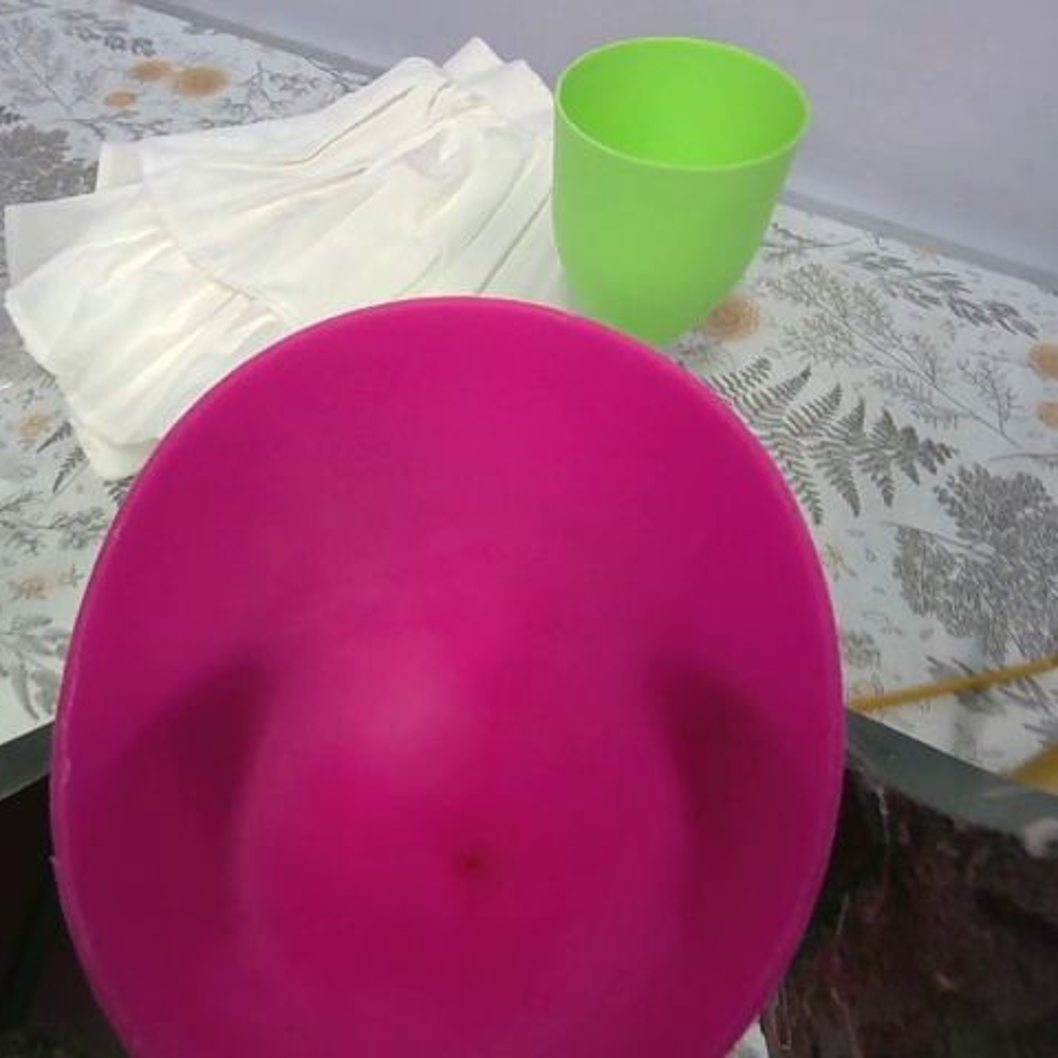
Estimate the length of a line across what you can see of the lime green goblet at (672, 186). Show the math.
Actual size ≈ 7.7 cm
Edges: (556, 142), (768, 224)
Size in pixels = sqrt((768 - 556)^2 + (224 - 142)^2) = 227 px
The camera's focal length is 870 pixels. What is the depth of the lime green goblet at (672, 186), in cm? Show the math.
Distance from the camera = focal length * actual size / size in pixels = 870 * 7.7 / 227 = 29.5 cm
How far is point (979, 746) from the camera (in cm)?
33.3
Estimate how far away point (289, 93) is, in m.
0.594
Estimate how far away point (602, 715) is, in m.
0.113
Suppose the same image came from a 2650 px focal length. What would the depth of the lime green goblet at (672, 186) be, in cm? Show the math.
Distance from the camera = focal length * actual size / size in pixels = 2650 * 7.7 / 227 = 89.9 cm
